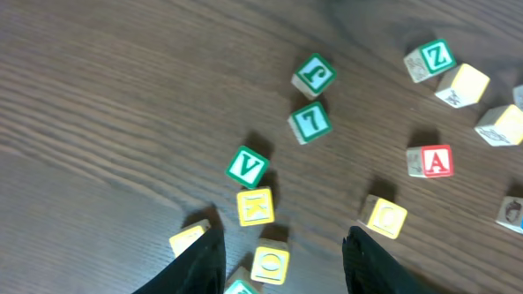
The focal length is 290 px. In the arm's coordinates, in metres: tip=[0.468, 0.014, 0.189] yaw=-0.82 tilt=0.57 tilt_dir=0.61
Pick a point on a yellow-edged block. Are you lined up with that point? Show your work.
Yellow-edged block: pixel (256, 210)
Spot straight below the gripper: (265, 197)
Error right in the image ≈ -0.008 m
Error up in the image ≈ -0.012 m
Image right, in the arm's axes = (cos(yaw), sin(yaw)) = (cos(-0.82), sin(-0.82)) = (0.682, -0.731)
Image up, in the arm's axes = (-sin(yaw), cos(yaw)) = (0.731, 0.682)
Move = error right × image right + error up × image up = -0.008 × (0.682, -0.731) + (-0.012) × (0.731, 0.682) = (-0.014, -0.002) m
Goal = tip + move = (0.468, 0.014) + (-0.014, -0.002) = (0.454, 0.012) m
Distance to move = √((-0.014)² + (-0.002)²) = 0.014 m
Lined up (within 0.02 m)? 0.014 < 0.02, so yes
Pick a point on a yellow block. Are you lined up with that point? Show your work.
Yellow block: pixel (387, 219)
Spot straight below the gripper: (265, 197)
Error right in the image ≈ 0.112 m
Error up in the image ≈ -0.020 m
Image right, in the arm's axes = (cos(yaw), sin(yaw)) = (cos(-0.82), sin(-0.82)) = (0.682, -0.731)
Image up, in the arm's axes = (-sin(yaw), cos(yaw)) = (0.731, 0.682)
Move = error right × image right + error up × image up = 0.112 × (0.682, -0.731) + (-0.020) × (0.731, 0.682) = (0.062, -0.096) m
Goal = tip + move = (0.468, 0.014) + (0.062, -0.096) = (0.530, -0.082) m
Distance to move = √(0.062² + (-0.096)²) = 0.114 m
Lined up (within 0.02 m)? 0.114 ≥ 0.02, so no
